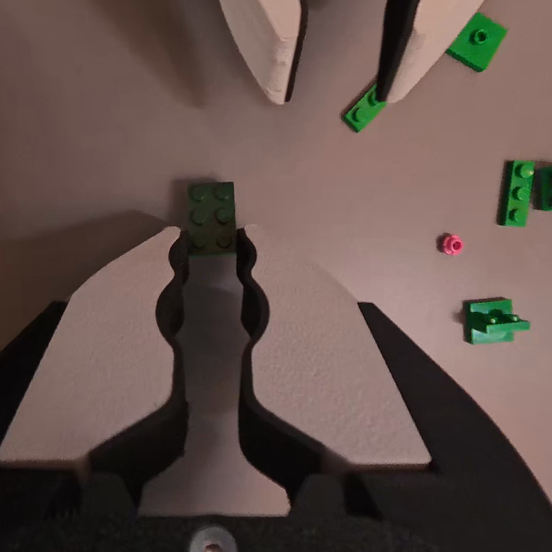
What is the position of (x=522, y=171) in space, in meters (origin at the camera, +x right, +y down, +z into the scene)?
(0.087, -0.039, 0.166)

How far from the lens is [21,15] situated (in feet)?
0.417

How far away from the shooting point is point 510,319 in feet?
0.549

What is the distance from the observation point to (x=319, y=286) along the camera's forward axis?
0.338 feet

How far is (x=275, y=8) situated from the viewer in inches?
3.44

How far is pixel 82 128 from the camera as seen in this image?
13.6 cm

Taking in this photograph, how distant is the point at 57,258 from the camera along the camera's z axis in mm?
140

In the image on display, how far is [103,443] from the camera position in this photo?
0.206 feet

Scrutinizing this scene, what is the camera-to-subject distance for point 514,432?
0.607 ft

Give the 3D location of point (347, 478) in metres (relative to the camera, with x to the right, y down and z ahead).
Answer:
(0.010, 0.030, 0.066)

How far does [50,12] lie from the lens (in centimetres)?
12.9
